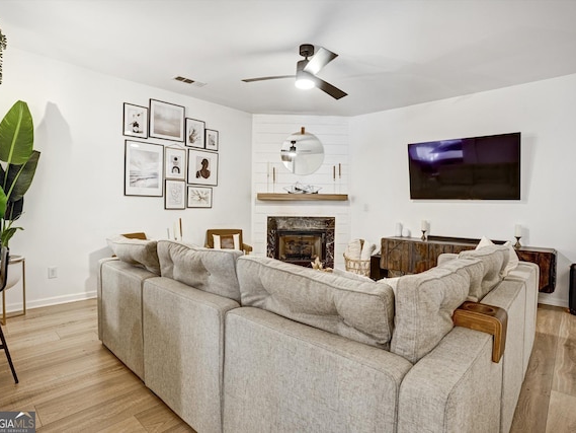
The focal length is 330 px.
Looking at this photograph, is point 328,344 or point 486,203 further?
point 486,203

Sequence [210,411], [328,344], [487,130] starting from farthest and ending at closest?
[487,130]
[210,411]
[328,344]

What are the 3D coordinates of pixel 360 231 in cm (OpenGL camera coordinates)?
(123, -26, -554)

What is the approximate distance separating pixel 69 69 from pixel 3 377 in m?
3.12

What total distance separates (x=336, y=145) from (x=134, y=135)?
123 inches

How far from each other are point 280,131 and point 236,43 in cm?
248

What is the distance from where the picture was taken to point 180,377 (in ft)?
5.46

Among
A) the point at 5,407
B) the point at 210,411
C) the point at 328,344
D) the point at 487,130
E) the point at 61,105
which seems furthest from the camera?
the point at 487,130

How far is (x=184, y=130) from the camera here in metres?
4.70

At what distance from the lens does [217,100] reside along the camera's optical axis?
490cm

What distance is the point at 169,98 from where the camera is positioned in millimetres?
4514

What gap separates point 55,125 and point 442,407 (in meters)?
4.26

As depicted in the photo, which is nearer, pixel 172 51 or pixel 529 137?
pixel 172 51

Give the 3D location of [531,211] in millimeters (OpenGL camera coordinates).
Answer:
(2965, 62, -3944)

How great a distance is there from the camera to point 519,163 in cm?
397

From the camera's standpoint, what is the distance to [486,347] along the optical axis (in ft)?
3.58

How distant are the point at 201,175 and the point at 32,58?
89.0 inches

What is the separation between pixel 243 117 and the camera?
5.46 meters

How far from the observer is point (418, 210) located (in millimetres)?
4914

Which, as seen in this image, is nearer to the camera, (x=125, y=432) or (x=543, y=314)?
(x=125, y=432)

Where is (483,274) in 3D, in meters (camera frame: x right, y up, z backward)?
(0.93, -0.27, -1.54)

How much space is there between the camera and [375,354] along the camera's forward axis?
1018 mm

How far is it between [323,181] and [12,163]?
4.05 meters
